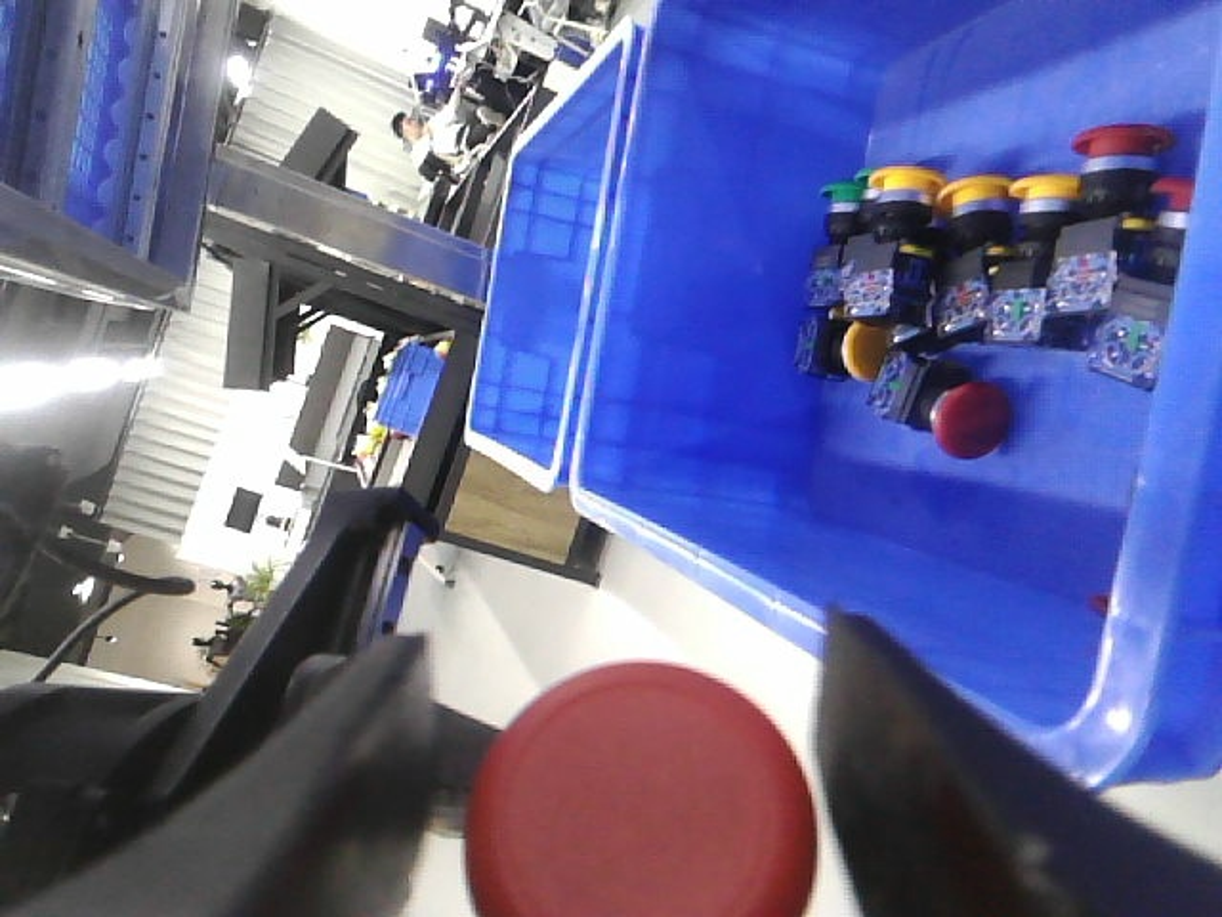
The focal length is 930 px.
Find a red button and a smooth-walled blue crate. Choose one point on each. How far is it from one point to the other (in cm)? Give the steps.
Red button: at (974, 415), depth: about 44.4 cm
Smooth-walled blue crate: at (566, 161), depth: about 95.4 cm
Gap in the image plane: about 35.0 cm
Depth gap = 95.4 - 44.4 = 51.0 cm
Distance = sqrt(gap in the image plane^2 + depth gap^2) = sqrt(35.0^2 + 51.0^2) = 61.9 cm
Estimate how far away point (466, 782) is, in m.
0.130
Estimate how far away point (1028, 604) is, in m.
0.406
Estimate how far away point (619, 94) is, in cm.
59.6
